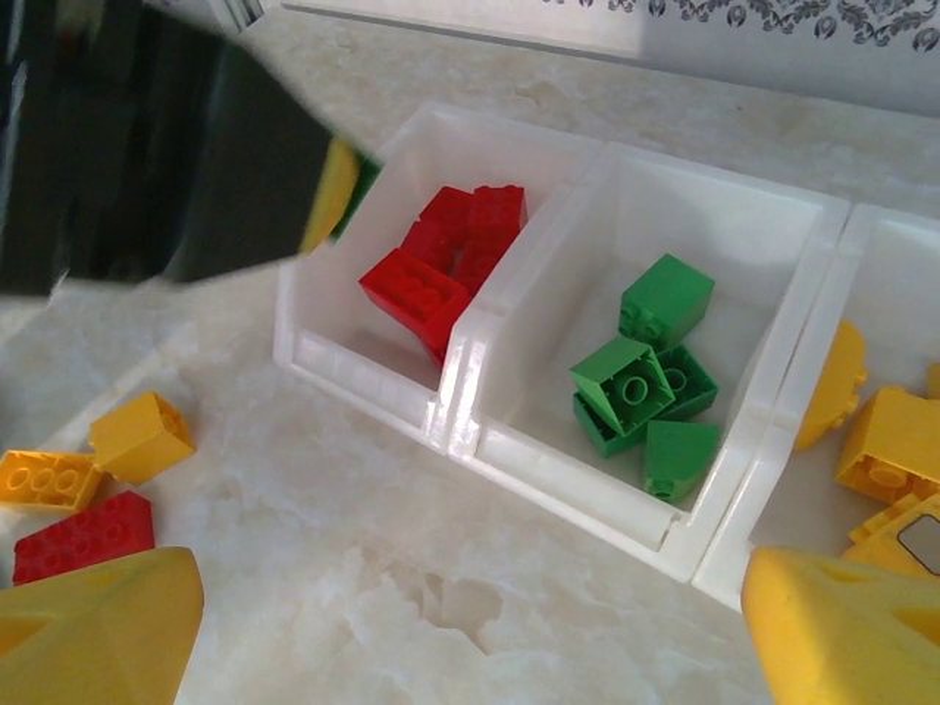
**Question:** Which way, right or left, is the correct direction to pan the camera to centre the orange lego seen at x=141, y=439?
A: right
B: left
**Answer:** B

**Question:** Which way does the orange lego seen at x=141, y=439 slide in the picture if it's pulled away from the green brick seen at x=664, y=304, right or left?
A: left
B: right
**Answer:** A

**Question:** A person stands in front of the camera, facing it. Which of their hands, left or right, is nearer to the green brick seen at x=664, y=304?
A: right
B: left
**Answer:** B

